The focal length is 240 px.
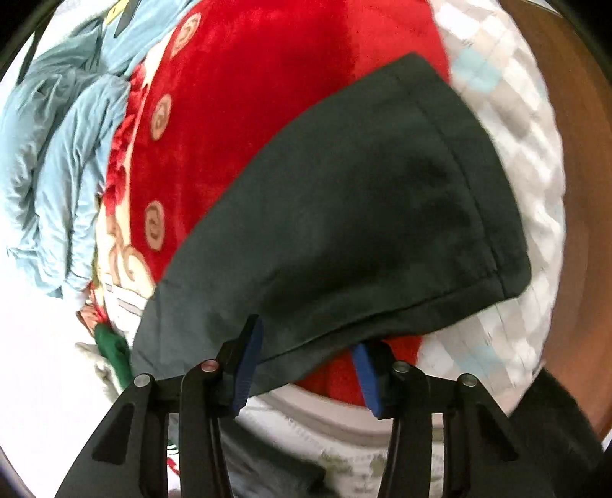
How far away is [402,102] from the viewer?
8.0 centimetres

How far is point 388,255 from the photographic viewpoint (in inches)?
3.65

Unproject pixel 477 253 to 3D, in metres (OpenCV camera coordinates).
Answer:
(0.068, -0.003, 0.077)

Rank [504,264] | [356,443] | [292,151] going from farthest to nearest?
[356,443] > [292,151] > [504,264]

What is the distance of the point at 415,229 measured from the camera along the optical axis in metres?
0.087

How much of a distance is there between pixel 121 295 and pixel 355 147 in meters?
0.468

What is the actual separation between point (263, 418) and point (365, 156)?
22.0 centimetres

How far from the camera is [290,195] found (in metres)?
0.104

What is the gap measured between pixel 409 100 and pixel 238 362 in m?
0.128

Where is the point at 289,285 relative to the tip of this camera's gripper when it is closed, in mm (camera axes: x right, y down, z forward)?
(-10, -25, -18)

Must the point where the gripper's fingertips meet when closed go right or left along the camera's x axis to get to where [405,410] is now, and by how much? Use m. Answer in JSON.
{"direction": "right", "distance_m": 0.025}

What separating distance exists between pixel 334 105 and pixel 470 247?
0.279 feet

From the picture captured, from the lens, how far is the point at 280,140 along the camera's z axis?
10.3 centimetres

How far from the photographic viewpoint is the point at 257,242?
11.5 cm

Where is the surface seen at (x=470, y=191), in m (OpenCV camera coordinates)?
(0.065, -0.028, 0.074)

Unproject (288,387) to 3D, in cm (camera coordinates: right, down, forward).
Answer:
(-1.4, 9.3, 15.6)

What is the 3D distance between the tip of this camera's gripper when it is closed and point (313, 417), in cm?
8.4

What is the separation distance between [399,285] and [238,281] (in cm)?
8.0

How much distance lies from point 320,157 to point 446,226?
0.060 meters

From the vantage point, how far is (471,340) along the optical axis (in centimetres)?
9.8

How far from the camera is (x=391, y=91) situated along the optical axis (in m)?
0.080

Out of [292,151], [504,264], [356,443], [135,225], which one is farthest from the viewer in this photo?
[135,225]

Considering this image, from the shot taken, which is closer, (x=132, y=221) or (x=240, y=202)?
(x=240, y=202)

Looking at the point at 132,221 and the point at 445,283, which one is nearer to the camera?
the point at 445,283

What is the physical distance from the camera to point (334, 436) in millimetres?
146

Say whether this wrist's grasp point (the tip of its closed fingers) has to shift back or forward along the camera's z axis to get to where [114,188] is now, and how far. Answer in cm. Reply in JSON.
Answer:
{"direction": "forward", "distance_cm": 17.4}

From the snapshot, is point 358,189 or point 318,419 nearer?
point 358,189
